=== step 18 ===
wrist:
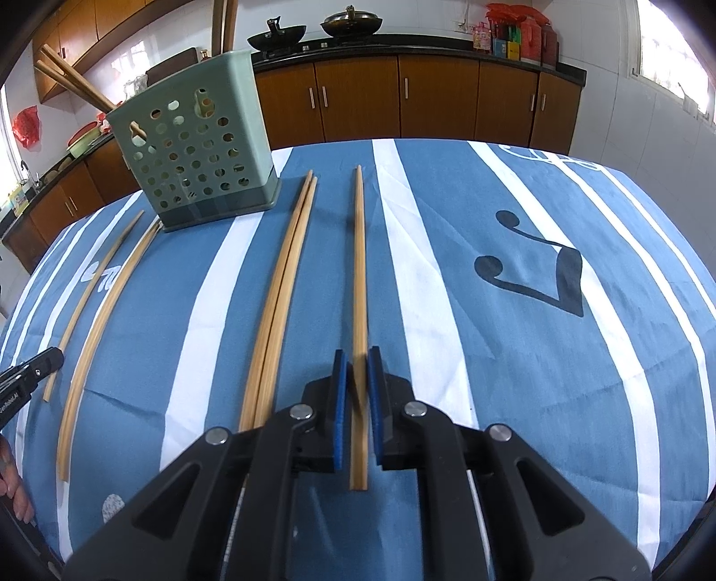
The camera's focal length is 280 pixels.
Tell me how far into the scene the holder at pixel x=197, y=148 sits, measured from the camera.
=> 6.7 in
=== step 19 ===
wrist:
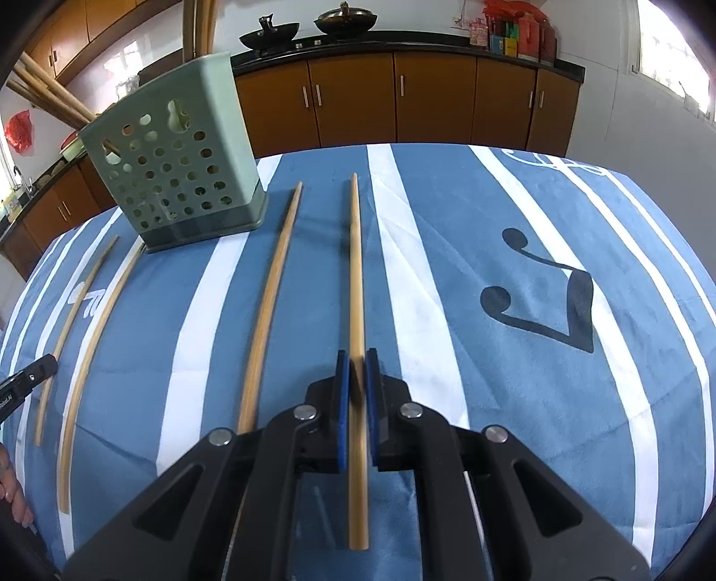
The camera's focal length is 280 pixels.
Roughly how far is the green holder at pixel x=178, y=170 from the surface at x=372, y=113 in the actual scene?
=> 47.4 in
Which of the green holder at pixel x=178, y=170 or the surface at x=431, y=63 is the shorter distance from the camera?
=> The green holder at pixel x=178, y=170
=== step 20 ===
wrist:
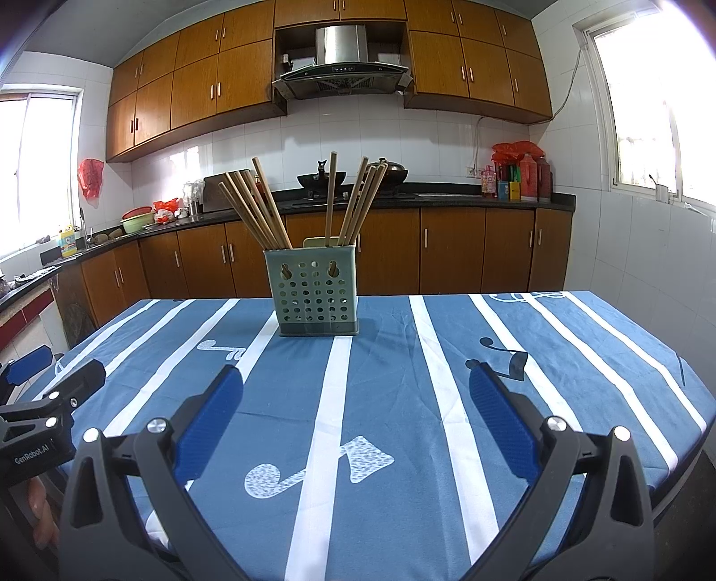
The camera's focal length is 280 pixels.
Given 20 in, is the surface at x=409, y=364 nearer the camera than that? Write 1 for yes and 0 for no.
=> 1
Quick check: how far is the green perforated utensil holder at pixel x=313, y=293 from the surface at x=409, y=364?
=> 6.6 in
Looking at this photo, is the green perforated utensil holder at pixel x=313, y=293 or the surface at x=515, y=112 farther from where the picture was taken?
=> The surface at x=515, y=112
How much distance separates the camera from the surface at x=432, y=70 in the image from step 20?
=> 50.8 in
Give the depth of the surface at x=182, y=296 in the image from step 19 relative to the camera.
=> 6.6 in
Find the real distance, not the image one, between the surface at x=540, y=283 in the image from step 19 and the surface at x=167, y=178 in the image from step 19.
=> 10.8 in
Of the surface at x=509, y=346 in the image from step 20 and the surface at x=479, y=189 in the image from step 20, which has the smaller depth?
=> The surface at x=509, y=346 in the image from step 20
